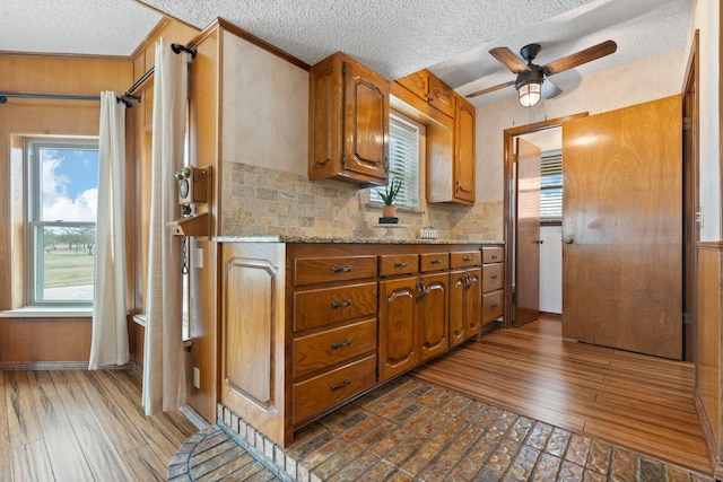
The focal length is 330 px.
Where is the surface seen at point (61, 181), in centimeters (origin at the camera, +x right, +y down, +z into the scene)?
(-262, -52, 289)

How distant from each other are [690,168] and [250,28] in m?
3.27

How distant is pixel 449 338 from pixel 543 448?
1.11 meters

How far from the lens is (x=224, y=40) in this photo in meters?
1.83

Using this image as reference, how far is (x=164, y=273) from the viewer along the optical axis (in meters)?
1.87

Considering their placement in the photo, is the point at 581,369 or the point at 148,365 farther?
the point at 581,369

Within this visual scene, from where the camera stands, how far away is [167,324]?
6.01 ft

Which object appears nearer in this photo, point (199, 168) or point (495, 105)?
point (199, 168)

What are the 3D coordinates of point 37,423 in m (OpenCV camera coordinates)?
(-1.82, 1.03, 1.86)

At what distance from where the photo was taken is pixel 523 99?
2787 mm

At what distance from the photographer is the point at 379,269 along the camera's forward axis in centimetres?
189

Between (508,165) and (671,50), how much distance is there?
151 cm

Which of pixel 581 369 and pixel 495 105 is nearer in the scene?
pixel 581 369

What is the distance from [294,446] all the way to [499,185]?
327 cm

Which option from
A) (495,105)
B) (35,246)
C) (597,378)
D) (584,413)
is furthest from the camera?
(495,105)

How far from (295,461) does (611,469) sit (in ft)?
4.20

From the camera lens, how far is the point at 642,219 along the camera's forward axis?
2730 mm

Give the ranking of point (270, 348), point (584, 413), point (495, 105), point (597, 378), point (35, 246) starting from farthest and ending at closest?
point (495, 105)
point (35, 246)
point (597, 378)
point (584, 413)
point (270, 348)

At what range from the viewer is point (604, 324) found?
2904 mm

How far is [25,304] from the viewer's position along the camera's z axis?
2826mm

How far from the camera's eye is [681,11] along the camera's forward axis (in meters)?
2.29

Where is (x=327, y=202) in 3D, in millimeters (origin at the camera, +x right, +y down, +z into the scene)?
(-258, -288, 2482)

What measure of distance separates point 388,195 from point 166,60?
6.08 ft
